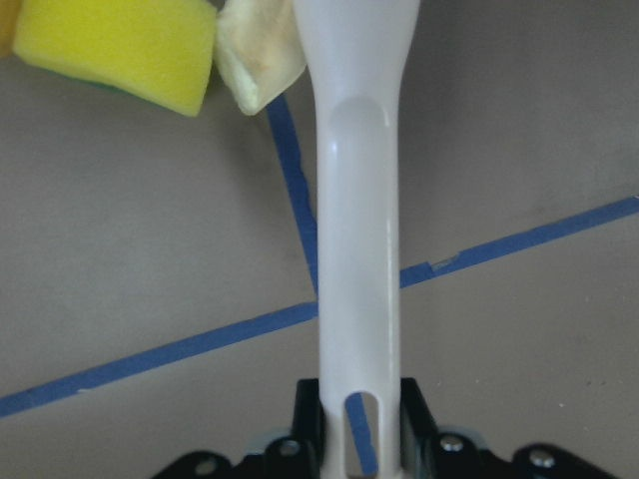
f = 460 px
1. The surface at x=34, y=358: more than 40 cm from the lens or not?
No
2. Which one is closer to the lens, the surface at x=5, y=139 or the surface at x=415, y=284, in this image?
The surface at x=5, y=139 is nearer the lens.
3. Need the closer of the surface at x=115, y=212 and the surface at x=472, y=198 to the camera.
The surface at x=115, y=212 is closer to the camera.
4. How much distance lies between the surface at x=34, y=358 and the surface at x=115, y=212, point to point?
Roughly 7.7 cm.
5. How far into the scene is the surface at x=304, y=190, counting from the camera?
20.5 cm from the camera.
